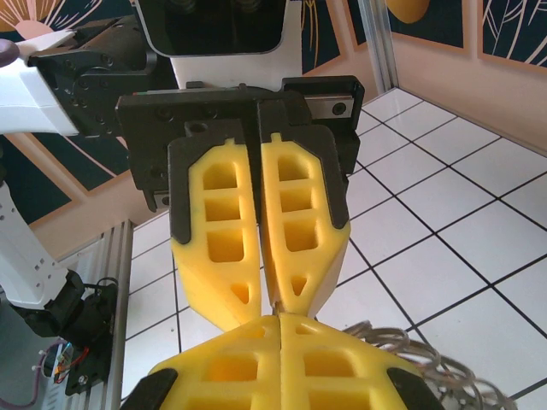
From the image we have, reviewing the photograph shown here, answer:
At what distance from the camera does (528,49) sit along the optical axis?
1.491 feet

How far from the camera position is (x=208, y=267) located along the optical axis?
0.315ft

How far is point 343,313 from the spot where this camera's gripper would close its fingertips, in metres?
0.367

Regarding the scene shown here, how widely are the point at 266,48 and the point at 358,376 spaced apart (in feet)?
0.321

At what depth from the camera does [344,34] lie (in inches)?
29.23

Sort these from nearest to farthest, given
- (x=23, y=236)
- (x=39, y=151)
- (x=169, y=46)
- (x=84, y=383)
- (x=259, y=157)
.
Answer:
1. (x=169, y=46)
2. (x=259, y=157)
3. (x=23, y=236)
4. (x=84, y=383)
5. (x=39, y=151)

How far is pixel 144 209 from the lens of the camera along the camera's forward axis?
32.79 inches

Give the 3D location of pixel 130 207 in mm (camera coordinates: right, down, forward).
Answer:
(-347, -1, 818)

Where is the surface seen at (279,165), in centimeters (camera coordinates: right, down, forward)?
(0.2, -1.4, 11.3)

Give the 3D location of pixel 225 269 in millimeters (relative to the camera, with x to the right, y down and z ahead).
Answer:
(-14, 17, 96)

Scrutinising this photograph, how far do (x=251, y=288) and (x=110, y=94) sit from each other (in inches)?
6.39

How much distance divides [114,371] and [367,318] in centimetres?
38.4

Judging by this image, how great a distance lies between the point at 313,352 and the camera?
70mm

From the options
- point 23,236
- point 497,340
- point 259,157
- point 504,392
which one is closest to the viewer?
point 259,157

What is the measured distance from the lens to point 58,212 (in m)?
0.774

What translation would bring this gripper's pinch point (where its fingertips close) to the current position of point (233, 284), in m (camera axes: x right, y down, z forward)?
(-0.013, -0.013, 0.002)

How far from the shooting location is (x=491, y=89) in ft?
1.795

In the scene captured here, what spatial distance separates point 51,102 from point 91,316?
1.487ft

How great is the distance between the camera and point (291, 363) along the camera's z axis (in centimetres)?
6.5

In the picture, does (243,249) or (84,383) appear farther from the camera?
(84,383)

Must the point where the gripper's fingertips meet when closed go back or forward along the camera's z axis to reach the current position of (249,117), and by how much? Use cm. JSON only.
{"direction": "forward", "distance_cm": 3.6}

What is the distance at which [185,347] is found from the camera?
0.493 meters

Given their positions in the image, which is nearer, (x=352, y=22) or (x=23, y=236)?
(x=23, y=236)

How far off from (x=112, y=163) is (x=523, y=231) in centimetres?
76.0

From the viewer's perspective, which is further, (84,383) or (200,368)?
(84,383)

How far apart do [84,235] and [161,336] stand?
0.438 metres

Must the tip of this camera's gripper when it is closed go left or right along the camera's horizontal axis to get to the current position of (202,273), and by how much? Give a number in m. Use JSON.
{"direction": "left", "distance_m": 0.022}
